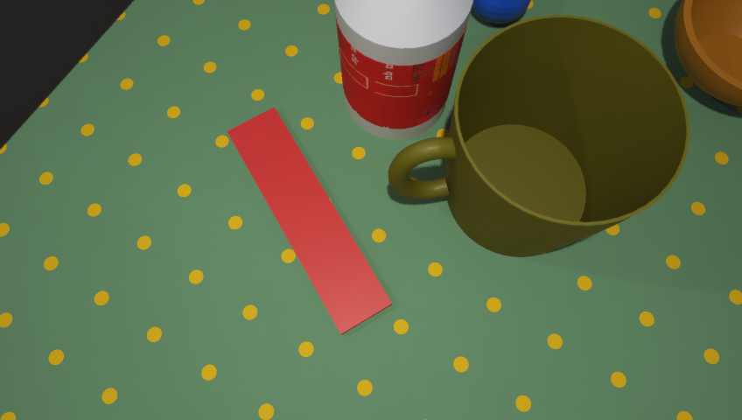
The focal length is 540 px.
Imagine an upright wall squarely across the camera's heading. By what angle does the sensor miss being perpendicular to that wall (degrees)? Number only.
17
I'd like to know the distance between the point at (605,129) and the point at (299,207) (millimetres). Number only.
171
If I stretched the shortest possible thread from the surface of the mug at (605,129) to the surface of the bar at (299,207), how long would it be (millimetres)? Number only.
39
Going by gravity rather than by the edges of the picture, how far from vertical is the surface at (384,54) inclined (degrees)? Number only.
0
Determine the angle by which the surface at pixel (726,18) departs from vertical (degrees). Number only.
45
